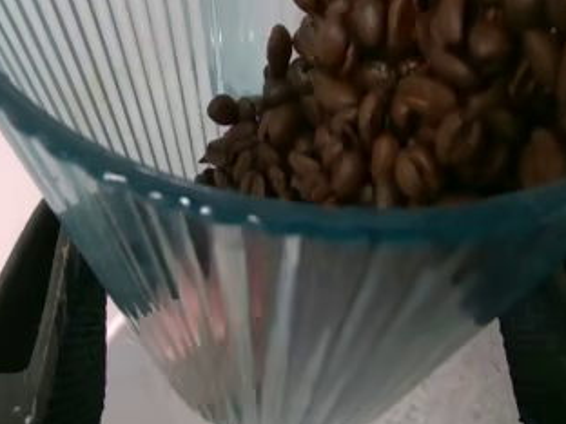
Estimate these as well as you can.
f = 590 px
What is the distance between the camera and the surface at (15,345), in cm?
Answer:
7.8
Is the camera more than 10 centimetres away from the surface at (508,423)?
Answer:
Yep.
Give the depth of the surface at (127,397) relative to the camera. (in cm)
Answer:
47.5
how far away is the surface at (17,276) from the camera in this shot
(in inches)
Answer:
3.3
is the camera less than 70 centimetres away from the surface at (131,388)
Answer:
Yep.
